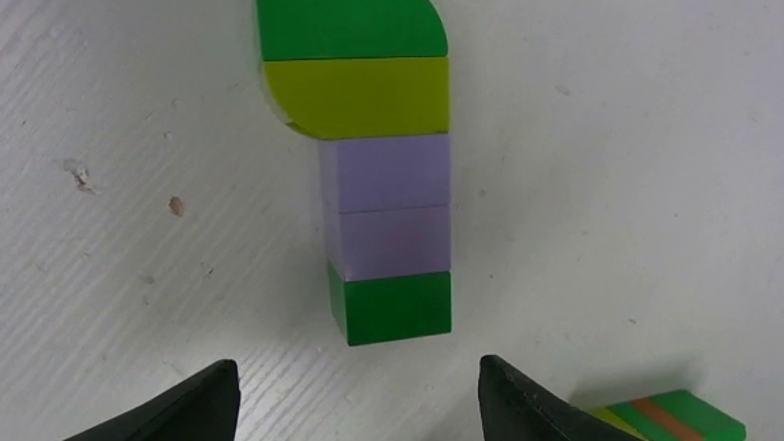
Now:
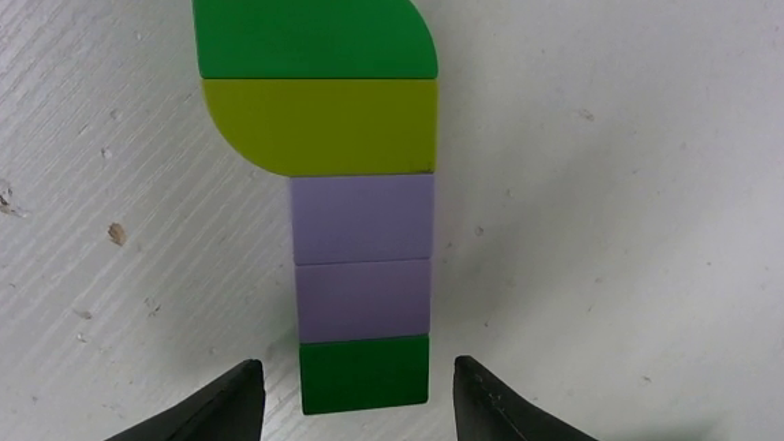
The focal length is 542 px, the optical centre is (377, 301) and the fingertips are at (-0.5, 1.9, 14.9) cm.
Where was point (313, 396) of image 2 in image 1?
[355, 329]
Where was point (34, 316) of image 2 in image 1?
[106, 282]
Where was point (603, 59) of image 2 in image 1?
[574, 44]
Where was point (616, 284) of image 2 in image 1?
[600, 236]
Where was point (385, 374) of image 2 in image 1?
[415, 307]
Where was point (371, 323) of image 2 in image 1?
[403, 261]
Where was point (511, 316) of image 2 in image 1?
[513, 267]
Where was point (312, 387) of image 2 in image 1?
[354, 320]
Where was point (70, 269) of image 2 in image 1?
[137, 239]
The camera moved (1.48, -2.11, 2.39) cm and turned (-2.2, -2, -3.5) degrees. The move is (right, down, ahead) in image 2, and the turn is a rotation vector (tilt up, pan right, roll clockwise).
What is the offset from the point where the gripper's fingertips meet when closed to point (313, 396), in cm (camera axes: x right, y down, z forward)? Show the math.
Match in image 1: (355, 329)
Lens distortion: small
Without the rotation = (355, 329) rotated by (2.2, 2, 3.5) degrees = (373, 307)
Shift in y = 307 - 396 = -89 px
Pixels from centre = 307 - 301 = 6 px
Depth = (focal length * move down - pixels from centre * move ahead) / shift = (542 * (-2.11) - 6 * 2.39) / (-89) = (-1143.62 - 14.34) / (-89) = -1157.96 / (-89) = 13.0 cm
Right of the camera = (x - centre x) * depth / focal length = (313 - 377) * 13.0 / 542 = -1.5 cm
Down from the camera = (y - centre y) * depth / focal length = (396 - 301) * 13.0 / 542 = 2.3 cm
Offset = (right, down, depth) - fingertips = (-1.5, 2.3, 13.0) - (-0.5, 1.9, 14.9) = (-1.0, 0.4, -1.9) cm
If I closed now, would that point be between the fingertips? maybe
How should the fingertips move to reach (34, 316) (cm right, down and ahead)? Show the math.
Match in image 1: (106, 282)
Lens distortion: small
Without the rotation = (106, 282) rotated by (2.2, 2, 3.5) degrees = (131, 246)
Shift in x = 131 - 34 = 97 px
Pixels from centre = 131 - 377 = -246 px
Depth = (focal length * move right - pixels from centre * move ahead) / shift = (542 * 1.48 - (-246) * 2.39) / 97 = (802.16 - (-587.94)) / 97 = 1390.1 / 97 = 14.3 cm
Right of the camera ~ -9.2 cm
Down from the camera ~ 0.4 cm
Offset = (right, down, depth) - fingertips = (-9.2, 0.4, 14.3) - (-0.5, 1.9, 14.9) = (-8.7, -1.5, -0.6) cm
If I closed now, would that point be between the fingertips? no
